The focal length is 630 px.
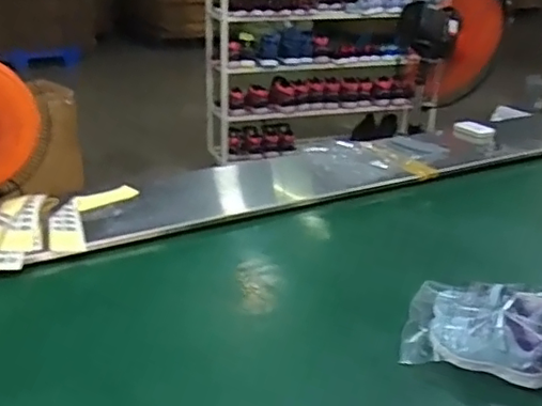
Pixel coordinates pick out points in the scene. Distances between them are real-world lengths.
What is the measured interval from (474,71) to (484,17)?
0.168m

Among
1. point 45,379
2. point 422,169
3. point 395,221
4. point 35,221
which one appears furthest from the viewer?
point 422,169

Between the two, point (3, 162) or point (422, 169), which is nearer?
point (3, 162)

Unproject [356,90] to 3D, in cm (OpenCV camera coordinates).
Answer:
(37.4, -49.6, 279.9)

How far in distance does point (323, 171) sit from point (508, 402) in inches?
27.38

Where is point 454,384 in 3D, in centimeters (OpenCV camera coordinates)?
(22.8, 22.6, 79.2)

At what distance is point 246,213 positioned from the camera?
119.3 centimetres

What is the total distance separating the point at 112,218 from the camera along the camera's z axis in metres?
1.118

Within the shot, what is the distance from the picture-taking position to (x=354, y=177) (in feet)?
4.446

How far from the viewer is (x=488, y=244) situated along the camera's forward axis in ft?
4.091

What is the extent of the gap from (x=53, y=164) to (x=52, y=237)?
149.8cm

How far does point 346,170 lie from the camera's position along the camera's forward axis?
54.13 inches

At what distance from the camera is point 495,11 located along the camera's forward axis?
203.3 cm

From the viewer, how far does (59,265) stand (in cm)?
100.0

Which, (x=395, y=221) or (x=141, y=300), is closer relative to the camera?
(x=141, y=300)

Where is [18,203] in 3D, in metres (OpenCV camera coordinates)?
(-0.459, 0.001, 1.117)

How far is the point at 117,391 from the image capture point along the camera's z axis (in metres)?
0.781

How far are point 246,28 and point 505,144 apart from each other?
57.98 inches

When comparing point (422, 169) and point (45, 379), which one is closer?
point (45, 379)

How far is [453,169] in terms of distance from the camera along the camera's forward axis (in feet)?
4.569

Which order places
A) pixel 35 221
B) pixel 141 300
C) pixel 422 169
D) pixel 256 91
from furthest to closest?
pixel 256 91 → pixel 422 169 → pixel 35 221 → pixel 141 300

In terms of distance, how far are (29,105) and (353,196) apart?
676mm

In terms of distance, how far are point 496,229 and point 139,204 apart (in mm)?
699
